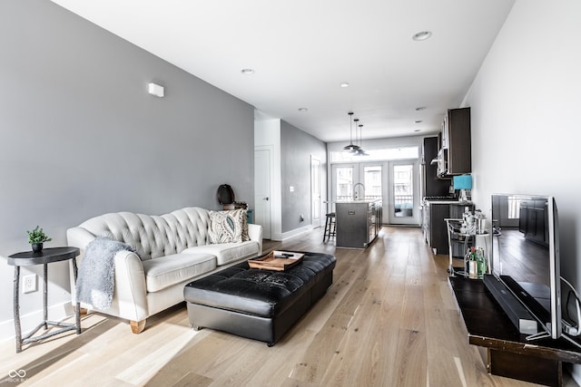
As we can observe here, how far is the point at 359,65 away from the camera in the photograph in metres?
3.80

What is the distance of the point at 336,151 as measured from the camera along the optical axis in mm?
9555

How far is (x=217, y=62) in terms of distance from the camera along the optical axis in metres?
3.69

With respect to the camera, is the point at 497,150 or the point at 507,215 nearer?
the point at 507,215

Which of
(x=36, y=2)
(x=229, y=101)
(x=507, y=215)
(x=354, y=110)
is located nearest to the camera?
(x=507, y=215)

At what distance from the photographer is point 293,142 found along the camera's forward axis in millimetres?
7160

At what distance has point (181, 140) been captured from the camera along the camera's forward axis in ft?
12.7

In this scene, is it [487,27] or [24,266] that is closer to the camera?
[24,266]

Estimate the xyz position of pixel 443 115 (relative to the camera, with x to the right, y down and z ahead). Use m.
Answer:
(3.35, -1.71, 6.36)

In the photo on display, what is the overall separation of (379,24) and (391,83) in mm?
1709

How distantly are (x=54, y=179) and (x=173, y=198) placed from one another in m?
1.34

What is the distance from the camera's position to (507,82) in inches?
109

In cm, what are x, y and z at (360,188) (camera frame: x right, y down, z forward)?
(223, -14, 921)

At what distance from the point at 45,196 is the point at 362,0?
10.5 ft

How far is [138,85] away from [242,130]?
2.07 m

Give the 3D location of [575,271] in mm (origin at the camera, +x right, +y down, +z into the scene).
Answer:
(1647, 452, 1682)

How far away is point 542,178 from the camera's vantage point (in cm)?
207

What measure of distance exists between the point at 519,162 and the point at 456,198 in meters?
4.08

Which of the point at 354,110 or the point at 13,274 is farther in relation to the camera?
the point at 354,110

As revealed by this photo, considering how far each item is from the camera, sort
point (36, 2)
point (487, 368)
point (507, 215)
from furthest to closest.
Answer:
point (36, 2)
point (507, 215)
point (487, 368)

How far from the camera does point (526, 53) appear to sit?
2.32 meters

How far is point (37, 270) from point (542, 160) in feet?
13.2

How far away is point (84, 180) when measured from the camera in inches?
109
